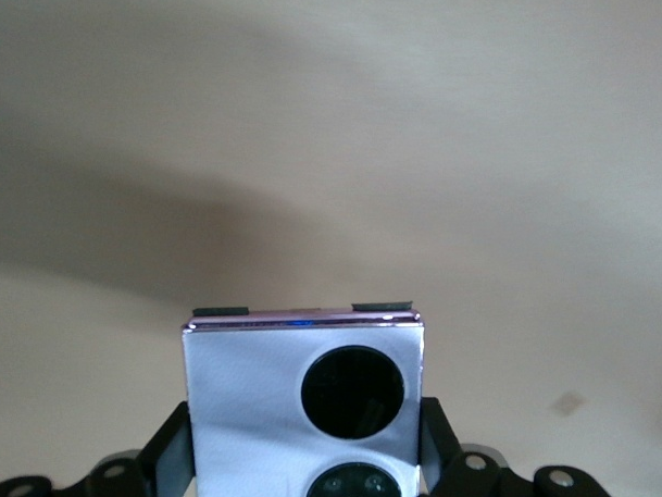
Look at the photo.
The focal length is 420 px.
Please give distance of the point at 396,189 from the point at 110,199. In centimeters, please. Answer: roughly 15.8 centimeters
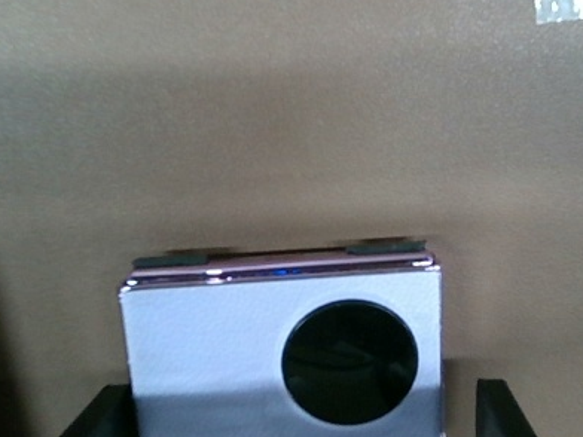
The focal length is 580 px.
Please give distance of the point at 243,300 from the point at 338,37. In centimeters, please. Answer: roughly 6.6 centimeters
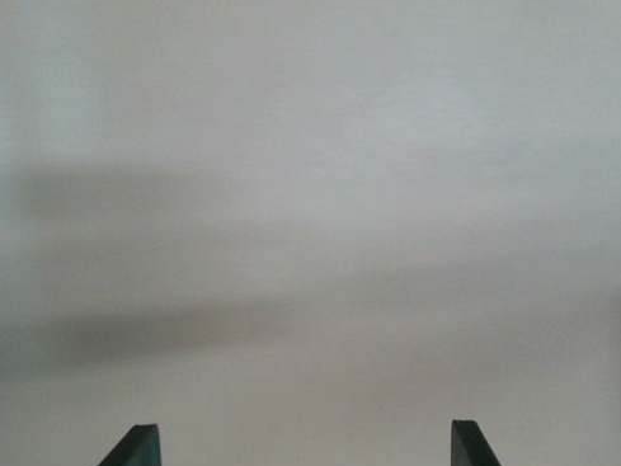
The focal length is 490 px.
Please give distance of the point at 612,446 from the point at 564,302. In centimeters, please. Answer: roughly 16.0 centimeters
